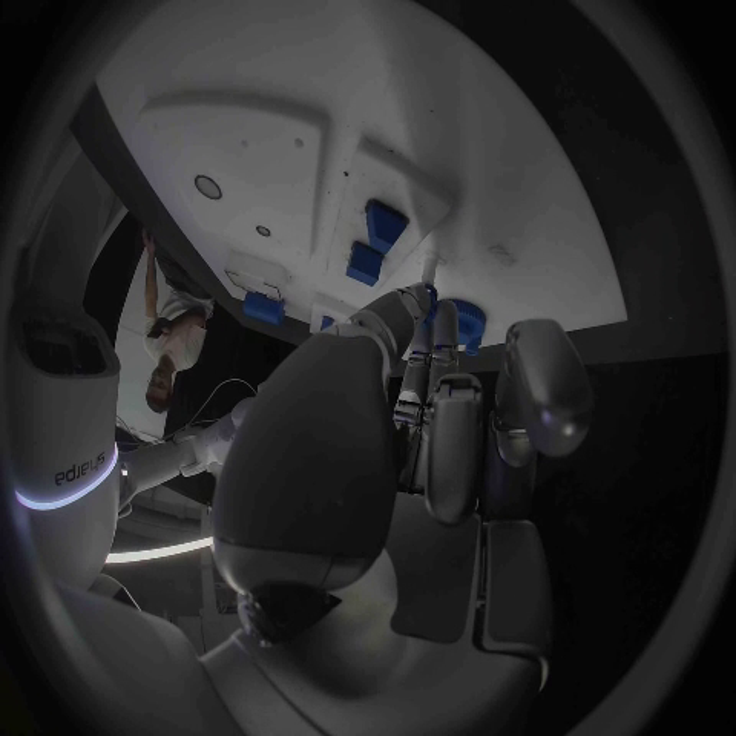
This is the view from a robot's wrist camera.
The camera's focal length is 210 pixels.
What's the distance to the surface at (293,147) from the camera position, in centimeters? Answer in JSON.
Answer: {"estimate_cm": 7.6}
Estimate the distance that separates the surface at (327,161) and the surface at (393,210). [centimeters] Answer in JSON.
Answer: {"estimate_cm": 4.2}
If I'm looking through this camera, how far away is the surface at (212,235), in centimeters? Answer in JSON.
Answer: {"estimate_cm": 16.8}
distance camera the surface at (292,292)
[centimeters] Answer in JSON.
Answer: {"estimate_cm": 27.3}
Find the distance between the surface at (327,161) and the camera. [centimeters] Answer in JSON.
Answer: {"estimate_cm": 8.9}
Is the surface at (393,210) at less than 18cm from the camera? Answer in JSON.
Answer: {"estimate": true}
